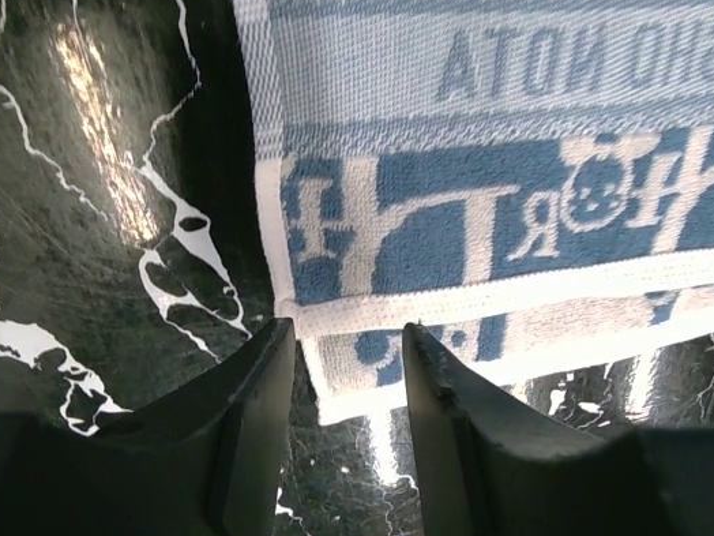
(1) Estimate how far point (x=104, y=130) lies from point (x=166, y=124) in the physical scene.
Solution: 15 millimetres.
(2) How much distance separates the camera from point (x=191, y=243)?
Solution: 151 millimetres.
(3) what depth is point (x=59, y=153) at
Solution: 131 millimetres.
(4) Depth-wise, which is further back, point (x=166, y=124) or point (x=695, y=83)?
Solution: Point (x=695, y=83).
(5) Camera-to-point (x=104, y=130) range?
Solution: 131 millimetres.
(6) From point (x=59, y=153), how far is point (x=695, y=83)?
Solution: 178 millimetres.
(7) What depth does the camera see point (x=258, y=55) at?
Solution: 121 millimetres.
